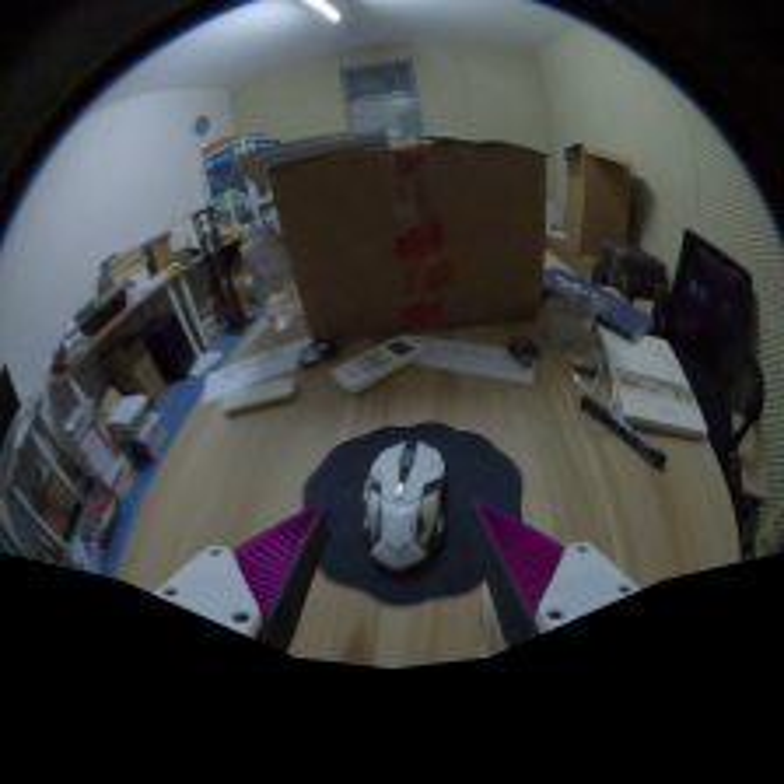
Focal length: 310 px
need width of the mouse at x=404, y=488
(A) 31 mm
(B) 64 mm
(B) 64 mm
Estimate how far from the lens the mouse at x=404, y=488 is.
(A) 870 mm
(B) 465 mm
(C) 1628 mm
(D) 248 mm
(D) 248 mm
